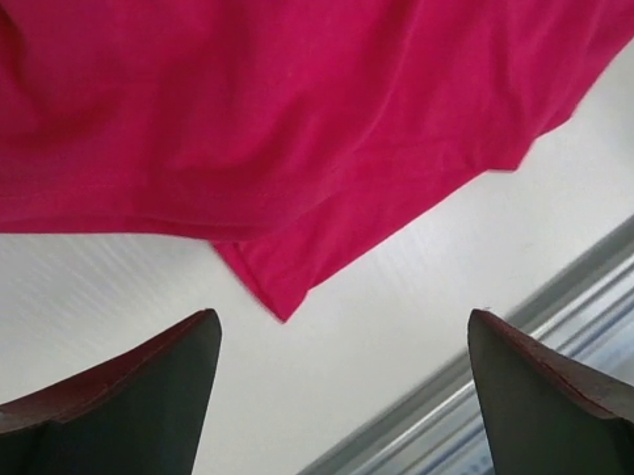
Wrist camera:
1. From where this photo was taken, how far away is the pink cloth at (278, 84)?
Somewhere near 219 millimeters.
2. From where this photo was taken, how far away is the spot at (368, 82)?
It's roughly 232 millimeters from the lens.
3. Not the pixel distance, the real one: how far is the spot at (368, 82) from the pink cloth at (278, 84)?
Somewhere around 41 millimeters.
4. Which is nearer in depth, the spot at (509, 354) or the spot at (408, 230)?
It's the spot at (509, 354).
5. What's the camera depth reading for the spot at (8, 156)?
Maybe 192 millimeters.
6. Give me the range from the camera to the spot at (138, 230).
Roughly 226 millimeters from the viewpoint.
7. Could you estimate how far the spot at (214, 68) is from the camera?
Depth: 205 millimeters.
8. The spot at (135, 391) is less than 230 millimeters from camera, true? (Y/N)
Y.
